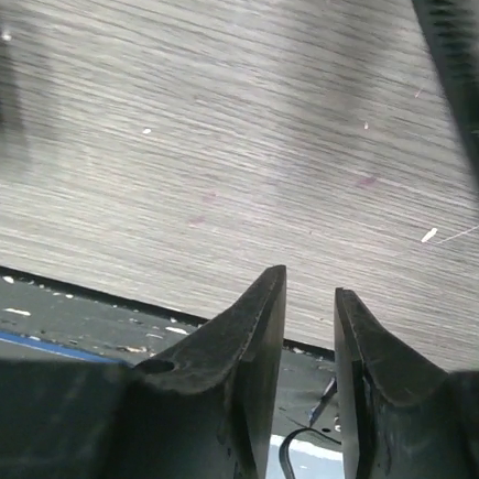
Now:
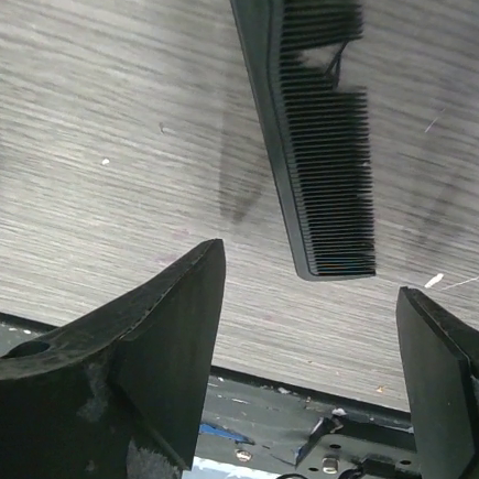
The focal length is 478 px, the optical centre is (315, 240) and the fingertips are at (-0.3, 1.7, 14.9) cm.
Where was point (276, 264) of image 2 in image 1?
[291, 223]
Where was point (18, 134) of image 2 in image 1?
[74, 109]
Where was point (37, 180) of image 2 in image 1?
[88, 149]
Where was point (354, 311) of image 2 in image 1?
[359, 266]
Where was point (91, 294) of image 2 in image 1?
[128, 257]
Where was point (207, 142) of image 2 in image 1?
[233, 111]
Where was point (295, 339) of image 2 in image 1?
[308, 296]
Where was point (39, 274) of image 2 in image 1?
[83, 239]
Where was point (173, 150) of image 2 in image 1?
[204, 119]
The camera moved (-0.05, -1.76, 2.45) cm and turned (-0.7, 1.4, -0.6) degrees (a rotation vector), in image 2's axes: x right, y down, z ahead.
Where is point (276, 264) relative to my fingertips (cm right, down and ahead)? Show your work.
Same point in image 1: (291, 223)
Lens distortion: small
Corrected for the turn = (291, 223) rotated by (0.7, -1.4, 0.6) degrees = (279, 217)
Shift in y = 217 - 264 = -47 px
Pixels from centre = 217 - 240 = -23 px
Depth = (focal length * move down - pixels from centre * move ahead) / shift = (478 * (-1.76) - (-23) * 2.45) / (-47) = (-841.28 - (-56.35)) / (-47) = -784.93 / (-47) = 16.7 cm
Right of the camera = (x - centre x) * depth / focal length = (276 - 315) * 16.7 / 478 = -1.4 cm
Down from the camera = (y - centre y) * depth / focal length = (264 - 240) * 16.7 / 478 = 0.8 cm
From the fingertips = (right, down, depth) - fingertips = (-1.4, 0.8, 16.7) - (-0.3, 1.7, 14.9) = (-1.1, -0.9, 1.8) cm
Is that point where the fingertips would close? no
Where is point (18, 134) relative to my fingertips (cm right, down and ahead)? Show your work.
Same point in image 1: (74, 109)
Lens distortion: small
Corrected for the turn = (74, 109) rotated by (0.7, -1.4, 0.6) degrees = (60, 98)
Shift in x = 60 - 18 = 42 px
Pixels from centre = 60 - 315 = -255 px
Depth = (focal length * move right - pixels from centre * move ahead) / shift = (478 * (-0.05) - (-255) * 2.45) / 42 = (-23.9 - (-624.75)) / 42 = 600.85 / 42 = 14.3 cm
Right of the camera = (x - centre x) * depth / focal length = (18 - 315) * 14.3 / 478 = -8.9 cm
Down from the camera = (y - centre y) * depth / focal length = (134 - 240) * 14.3 / 478 = -3.2 cm
From the fingertips = (right, down, depth) - fingertips = (-8.9, -3.2, 14.3) - (-0.3, 1.7, 14.9) = (-8.6, -4.9, -0.6) cm
Is that point where the fingertips would close? no
